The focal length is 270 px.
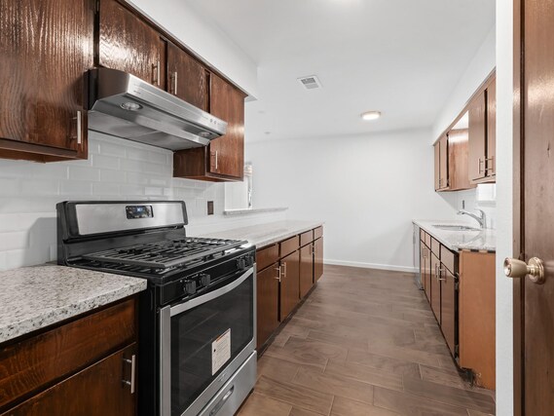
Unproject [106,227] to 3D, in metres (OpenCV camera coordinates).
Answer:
(-0.87, 0.10, 1.39)

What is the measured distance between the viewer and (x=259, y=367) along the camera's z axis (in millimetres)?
1954

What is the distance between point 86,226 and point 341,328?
222cm

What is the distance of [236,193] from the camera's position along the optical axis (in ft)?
19.4

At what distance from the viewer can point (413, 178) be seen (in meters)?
4.58

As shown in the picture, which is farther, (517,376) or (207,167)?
(207,167)

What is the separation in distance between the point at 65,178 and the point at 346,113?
11.3ft

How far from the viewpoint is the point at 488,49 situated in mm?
2002

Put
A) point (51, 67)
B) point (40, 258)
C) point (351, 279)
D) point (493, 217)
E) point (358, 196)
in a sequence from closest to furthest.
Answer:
1. point (51, 67)
2. point (40, 258)
3. point (493, 217)
4. point (351, 279)
5. point (358, 196)

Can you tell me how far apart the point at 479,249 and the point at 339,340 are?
130 cm

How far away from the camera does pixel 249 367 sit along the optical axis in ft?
5.36

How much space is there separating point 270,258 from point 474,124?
218cm

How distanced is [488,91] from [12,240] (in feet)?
10.3

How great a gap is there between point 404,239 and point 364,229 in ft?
2.22

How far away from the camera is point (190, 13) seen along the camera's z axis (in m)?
1.73

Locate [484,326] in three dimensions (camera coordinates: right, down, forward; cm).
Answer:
(136, 78, 175)

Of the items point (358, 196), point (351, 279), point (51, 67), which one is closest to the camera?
point (51, 67)

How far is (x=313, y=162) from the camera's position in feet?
17.3

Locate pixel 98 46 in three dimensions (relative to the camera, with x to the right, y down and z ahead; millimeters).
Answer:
(-807, -733, 1226)

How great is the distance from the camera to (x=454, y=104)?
2.97m

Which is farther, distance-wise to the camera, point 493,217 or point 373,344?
point 493,217

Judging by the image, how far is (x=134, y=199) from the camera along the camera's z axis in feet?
5.63
